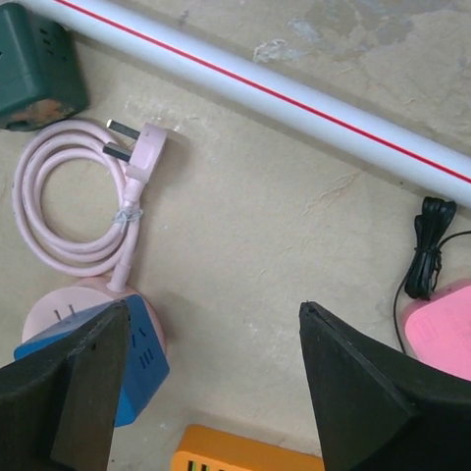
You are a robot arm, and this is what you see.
right or left: to end up in the horizontal centre of the frame, which way does the green cube near <12, 48> move?

right

vertically in the picture, does the blue cube socket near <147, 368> go down or up to reach the green cube near <12, 48>?

up

in the frame, does the blue cube socket sit left or right of the green cube near <12, 48>?

right

